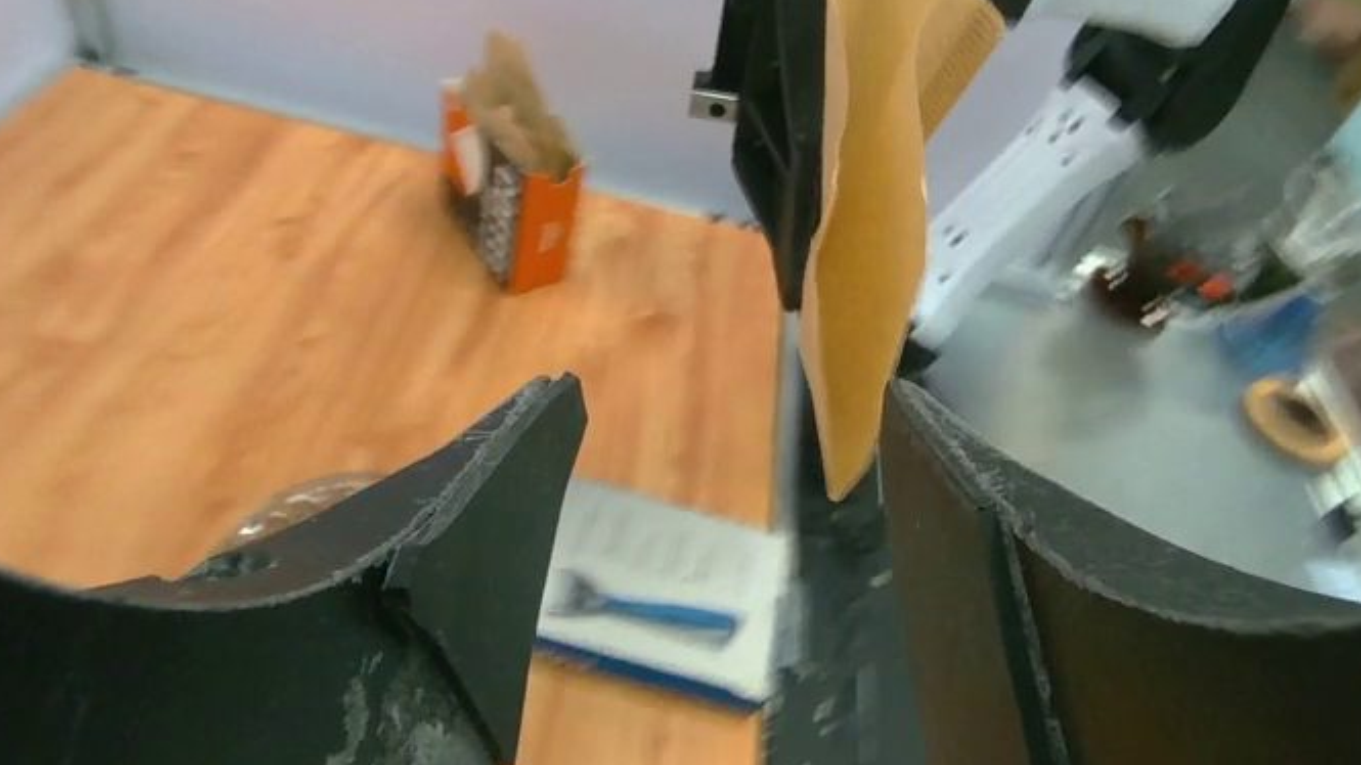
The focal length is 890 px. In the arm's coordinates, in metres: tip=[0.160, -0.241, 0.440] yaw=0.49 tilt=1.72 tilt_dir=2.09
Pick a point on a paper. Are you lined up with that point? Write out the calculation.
Paper: at (913, 25)
Where the gripper would land, going straight down: below the picture
Gap right in the picture ≈ 0.032 m
Gap up in the picture ≈ 0.068 m
Picture right, in the arm's axes = (cos(yaw), sin(yaw)) = (cos(0.49), sin(0.49)) = (0.882, 0.471)
Picture up, in the arm's axes = (-sin(yaw), cos(yaw)) = (-0.471, 0.882)
Move = gap right × picture right + gap up × picture up = 0.032 × (0.882, 0.471) + 0.068 × (-0.471, 0.882) = (-0.004, 0.075) m
Target = tip + move = (0.160, -0.241) + (-0.004, 0.075) = (0.156, -0.166) m
Length of the move = √((-0.004)² + 0.075²) = 0.075 m
Lined up (within 0.02 m)? 0.075 ≥ 0.02, so no
